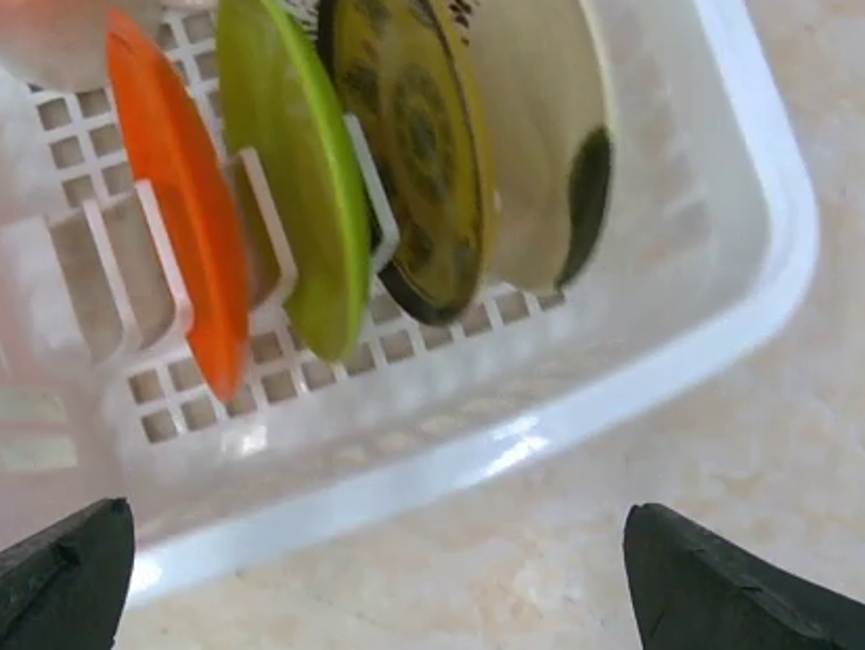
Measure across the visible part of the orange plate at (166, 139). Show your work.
Real span: about 12.3 cm
Edges: (128, 18), (242, 365)
Span in pixels = sqrt((242 - 128)^2 + (365 - 18)^2) = 365 px
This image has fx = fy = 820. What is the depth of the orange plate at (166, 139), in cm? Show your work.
Depth = focal length * real span / span in pixels = 820 * 12.3 / 365 = 27.6 cm
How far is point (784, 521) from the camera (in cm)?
41.6
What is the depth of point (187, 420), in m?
0.394
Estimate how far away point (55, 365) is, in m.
0.362
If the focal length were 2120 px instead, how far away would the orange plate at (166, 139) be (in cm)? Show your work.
Depth = focal length * real span / span in pixels = 2120 * 12.3 / 365 = 71.4 cm
